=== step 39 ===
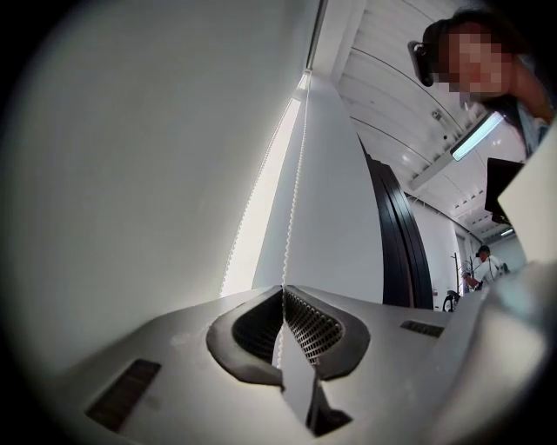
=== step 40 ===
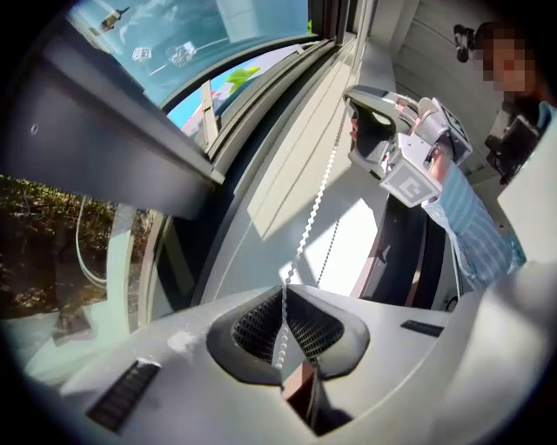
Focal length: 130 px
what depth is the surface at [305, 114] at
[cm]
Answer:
24.6cm
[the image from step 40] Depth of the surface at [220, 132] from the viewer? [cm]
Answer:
18.0cm
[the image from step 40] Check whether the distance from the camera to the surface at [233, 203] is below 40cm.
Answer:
yes
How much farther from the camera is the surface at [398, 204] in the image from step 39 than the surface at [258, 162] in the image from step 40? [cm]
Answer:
22.2cm
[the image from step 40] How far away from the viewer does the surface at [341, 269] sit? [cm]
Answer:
20.4cm
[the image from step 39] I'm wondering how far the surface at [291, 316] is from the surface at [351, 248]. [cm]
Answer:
11.8cm
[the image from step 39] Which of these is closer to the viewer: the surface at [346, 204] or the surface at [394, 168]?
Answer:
the surface at [346, 204]
